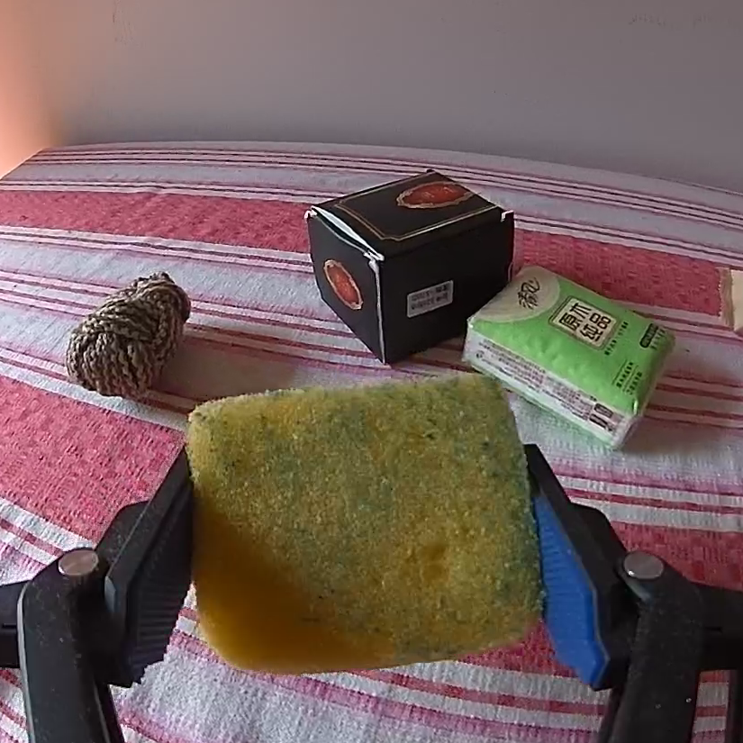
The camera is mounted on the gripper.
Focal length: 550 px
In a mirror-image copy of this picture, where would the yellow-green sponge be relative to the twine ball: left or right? left
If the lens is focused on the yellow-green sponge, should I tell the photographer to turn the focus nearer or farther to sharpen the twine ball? farther
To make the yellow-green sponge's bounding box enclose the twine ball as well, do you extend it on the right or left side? left
